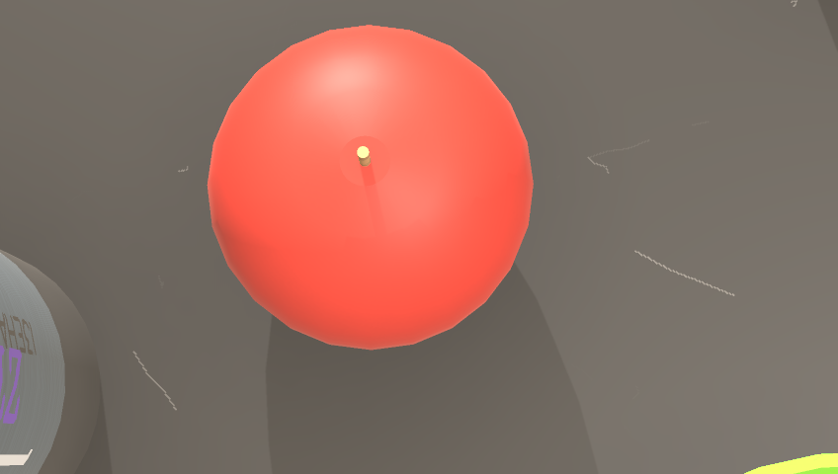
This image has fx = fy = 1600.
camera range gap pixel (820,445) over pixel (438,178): 5.9 cm
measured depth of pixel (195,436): 40.7 cm
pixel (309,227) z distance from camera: 34.6 cm
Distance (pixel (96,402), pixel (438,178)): 11.7 cm
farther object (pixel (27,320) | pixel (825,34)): pixel (825,34)
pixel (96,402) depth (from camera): 40.4 cm
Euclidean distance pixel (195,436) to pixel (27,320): 7.7 cm
